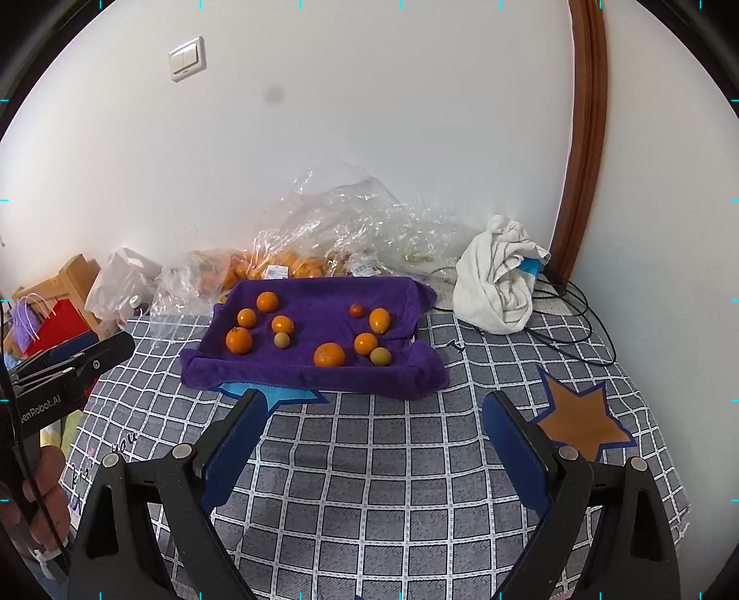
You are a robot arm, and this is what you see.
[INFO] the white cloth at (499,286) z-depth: 42.8 cm
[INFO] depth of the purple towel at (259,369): 34.8 cm
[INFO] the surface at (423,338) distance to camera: 42.8 cm
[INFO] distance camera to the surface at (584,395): 31.4 cm
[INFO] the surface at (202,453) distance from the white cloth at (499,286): 45.0 cm
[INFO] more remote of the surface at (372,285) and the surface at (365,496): the surface at (372,285)
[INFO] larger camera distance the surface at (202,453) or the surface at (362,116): the surface at (362,116)
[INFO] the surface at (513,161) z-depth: 47.2 cm
